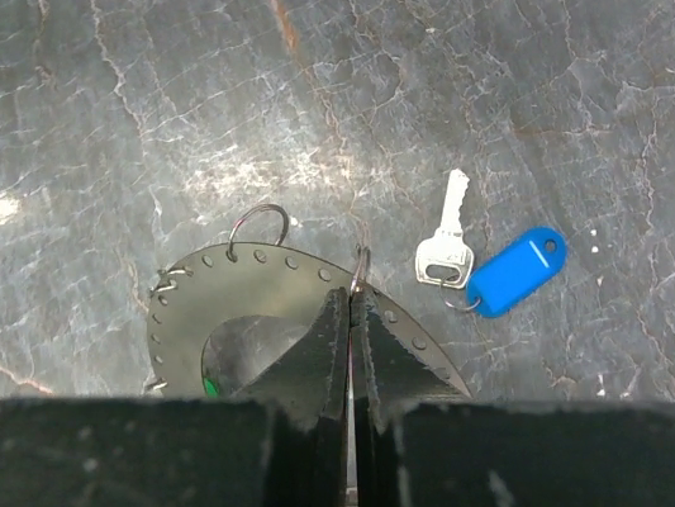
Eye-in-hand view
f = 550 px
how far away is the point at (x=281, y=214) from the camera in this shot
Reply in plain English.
It's about 25.0 cm away.
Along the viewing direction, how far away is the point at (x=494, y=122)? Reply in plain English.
It's 23.9 cm away.
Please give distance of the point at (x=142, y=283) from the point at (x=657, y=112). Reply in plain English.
Roughly 24.3 cm in a straight line.
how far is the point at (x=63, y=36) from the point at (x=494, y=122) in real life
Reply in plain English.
I'd say 21.1 cm.
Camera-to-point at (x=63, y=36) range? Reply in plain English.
Approximately 26.7 cm.
